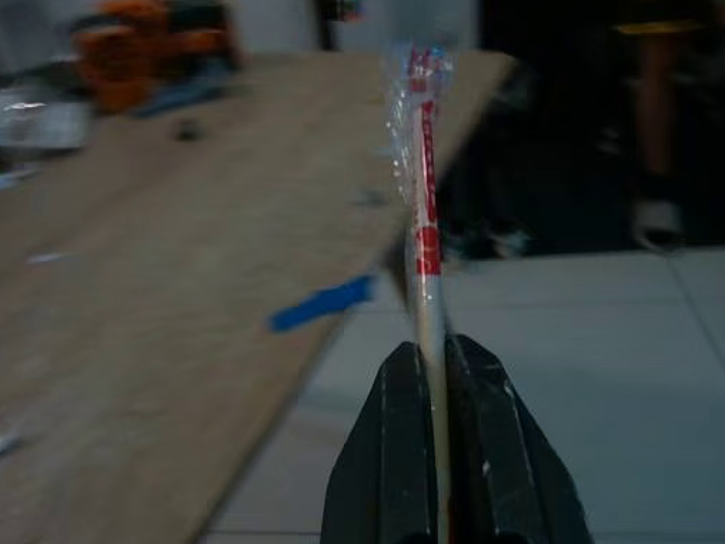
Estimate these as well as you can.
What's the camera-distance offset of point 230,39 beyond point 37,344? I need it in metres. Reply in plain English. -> My estimate is 0.346 m.
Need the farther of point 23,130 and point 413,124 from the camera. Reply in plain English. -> My answer is point 23,130.
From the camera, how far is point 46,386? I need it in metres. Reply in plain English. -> Looks like 0.304 m.
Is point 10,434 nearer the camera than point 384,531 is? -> No.
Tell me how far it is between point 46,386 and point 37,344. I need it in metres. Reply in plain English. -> About 0.040 m, straight-line.
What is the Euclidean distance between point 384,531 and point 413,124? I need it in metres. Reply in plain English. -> Approximately 0.106 m.
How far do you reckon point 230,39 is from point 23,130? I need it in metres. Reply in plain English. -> About 0.241 m.
